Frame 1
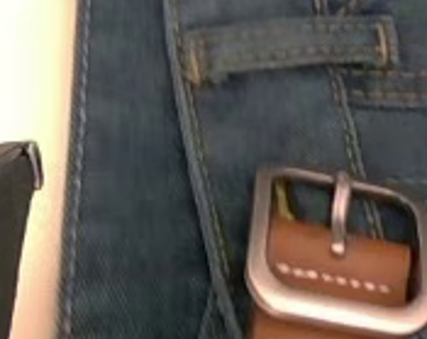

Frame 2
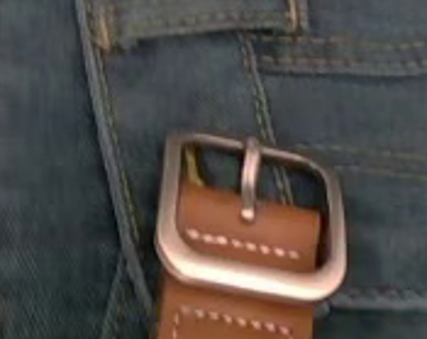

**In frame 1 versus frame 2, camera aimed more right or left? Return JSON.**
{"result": "left"}

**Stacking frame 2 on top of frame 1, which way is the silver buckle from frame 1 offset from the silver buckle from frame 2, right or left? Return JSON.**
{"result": "right"}

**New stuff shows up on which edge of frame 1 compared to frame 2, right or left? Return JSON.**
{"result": "left"}

